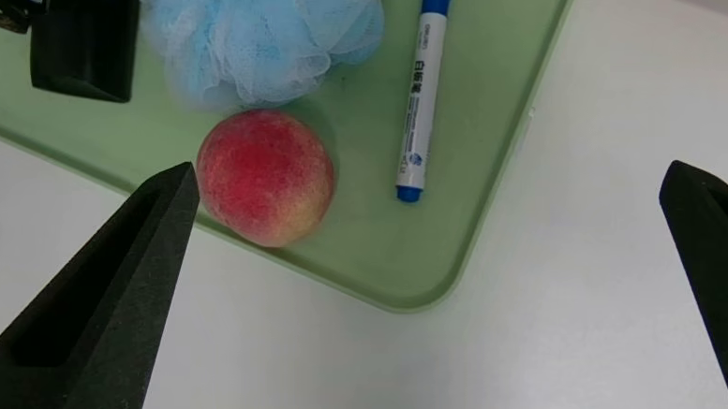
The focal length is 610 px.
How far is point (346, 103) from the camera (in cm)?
36.7
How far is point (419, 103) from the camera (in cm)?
34.2
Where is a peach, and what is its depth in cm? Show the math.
Location: (263, 165)
Edge pixels: (205, 139), (326, 212)
Size in pixels = sqrt((326 - 205)^2 + (212 - 139)^2) = 141 px
Physical size ≈ 7.4 cm
Distance = focal length * physical size / size in pixels = 610 * 7.4 / 141 = 32.0 cm
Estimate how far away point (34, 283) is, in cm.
39.8
